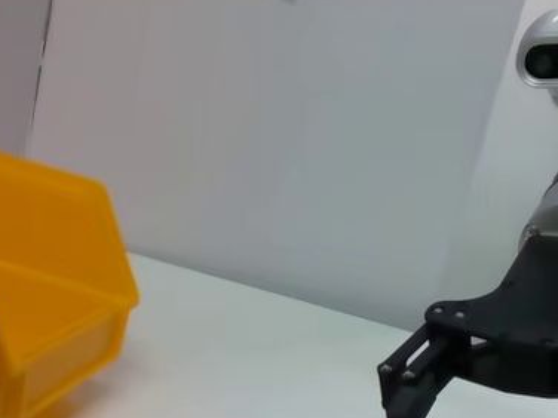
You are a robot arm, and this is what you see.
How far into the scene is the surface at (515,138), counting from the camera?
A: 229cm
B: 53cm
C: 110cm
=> A
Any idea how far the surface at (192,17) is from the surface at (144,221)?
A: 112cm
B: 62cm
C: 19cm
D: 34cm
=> C
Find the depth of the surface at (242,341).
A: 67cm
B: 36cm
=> A
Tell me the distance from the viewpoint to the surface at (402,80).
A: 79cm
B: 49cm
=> A
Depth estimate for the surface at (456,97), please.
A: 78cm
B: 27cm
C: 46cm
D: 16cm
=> A
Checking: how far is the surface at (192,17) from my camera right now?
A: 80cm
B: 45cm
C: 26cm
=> A
